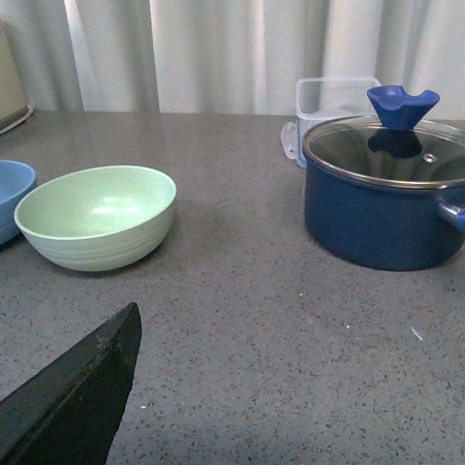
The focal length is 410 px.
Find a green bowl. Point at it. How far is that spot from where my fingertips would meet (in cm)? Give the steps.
Where the fingertips would meet: at (301, 314), depth ≈ 10.0 cm
Green bowl: at (93, 219), depth ≈ 41.9 cm
Forward = object depth - fingertip depth = 41.9 - 10.0 = 31.9 cm
Right of the fingertips ≈ -18.7 cm
Down from the fingertips ≈ -2.5 cm
Distance = √(forward² + right² + down²) = √(31.9² + (-18.7)² + (-2.5)²) = 37.1 cm
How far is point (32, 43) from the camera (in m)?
0.74
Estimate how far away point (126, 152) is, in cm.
61.7
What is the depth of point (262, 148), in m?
0.62
